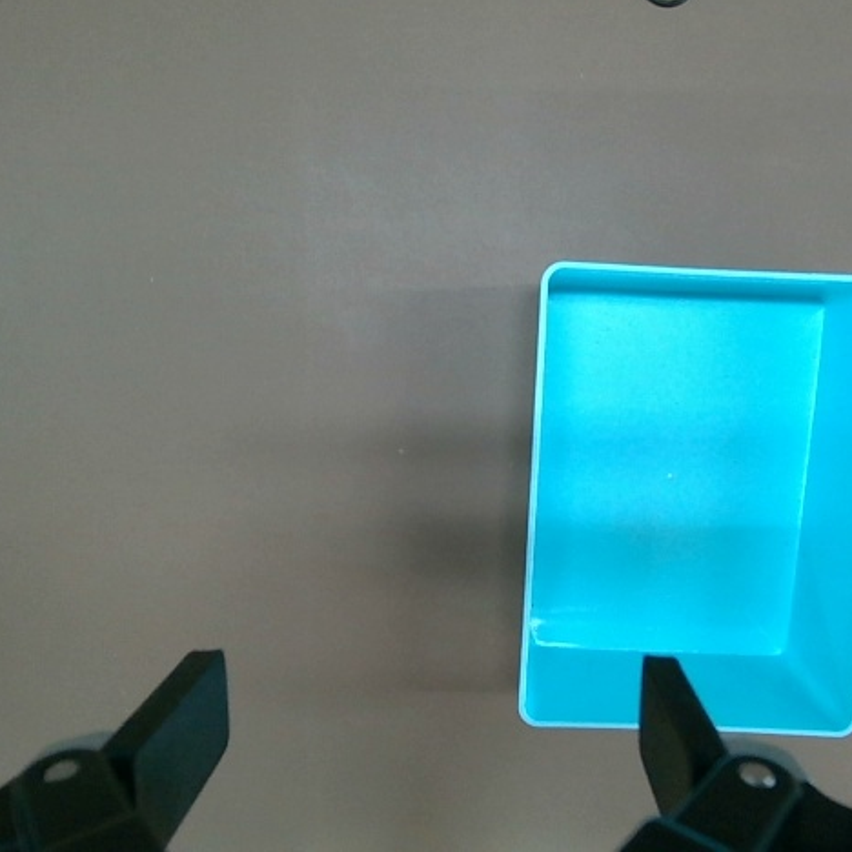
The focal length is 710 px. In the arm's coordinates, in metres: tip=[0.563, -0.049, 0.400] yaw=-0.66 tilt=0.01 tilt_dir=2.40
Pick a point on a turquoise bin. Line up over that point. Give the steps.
Turquoise bin: at (720, 406)
Going straight down, the gripper lands at: (474, 435)
Offset right in the image ≈ 0.193 m
Offset up in the image ≈ 0.021 m
Image right, in the arm's axes = (cos(yaw), sin(yaw)) = (cos(-0.66), sin(-0.66)) = (0.790, -0.613)
Image up, in the arm's axes = (-sin(yaw), cos(yaw)) = (0.613, 0.790)
Move = offset right * image right + offset up * image up = 0.193 * (0.790, -0.613) + 0.021 * (0.613, 0.790) = (0.165, -0.102) m
Target = tip + move = (0.563, -0.049) + (0.165, -0.102) = (0.728, -0.151) m
Distance to move = sqrt(0.165^2 + (-0.102)^2) = 0.194 m
Already lined up (within 0.02 m)? 0.194 >= 0.02, so no
